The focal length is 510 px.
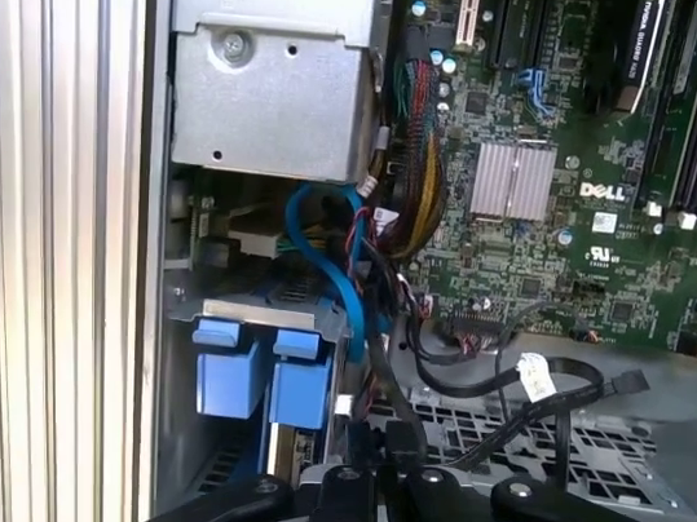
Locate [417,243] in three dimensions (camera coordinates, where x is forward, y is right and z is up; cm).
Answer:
(25.3, 3.3, 0.8)

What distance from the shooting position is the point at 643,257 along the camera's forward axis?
1.019 feet

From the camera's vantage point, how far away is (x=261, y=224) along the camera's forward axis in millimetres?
255

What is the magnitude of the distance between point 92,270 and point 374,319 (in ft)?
0.763

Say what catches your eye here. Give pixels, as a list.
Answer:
- blue wire (338, 278)

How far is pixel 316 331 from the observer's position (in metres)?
0.195

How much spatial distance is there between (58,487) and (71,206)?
0.229 meters

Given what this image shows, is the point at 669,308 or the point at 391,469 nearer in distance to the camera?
the point at 391,469

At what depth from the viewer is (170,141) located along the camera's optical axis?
179 mm

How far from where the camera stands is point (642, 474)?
0.932 feet

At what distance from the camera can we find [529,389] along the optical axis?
0.226 m

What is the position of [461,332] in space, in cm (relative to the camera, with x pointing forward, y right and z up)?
(32.2, 7.1, -4.5)

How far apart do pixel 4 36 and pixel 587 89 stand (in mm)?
366

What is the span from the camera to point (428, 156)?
23.3cm

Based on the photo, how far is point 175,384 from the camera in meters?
0.219

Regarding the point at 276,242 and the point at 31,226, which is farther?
the point at 31,226

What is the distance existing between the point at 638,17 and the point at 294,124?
0.548ft

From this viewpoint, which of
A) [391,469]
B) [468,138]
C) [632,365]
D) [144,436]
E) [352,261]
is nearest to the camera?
[391,469]
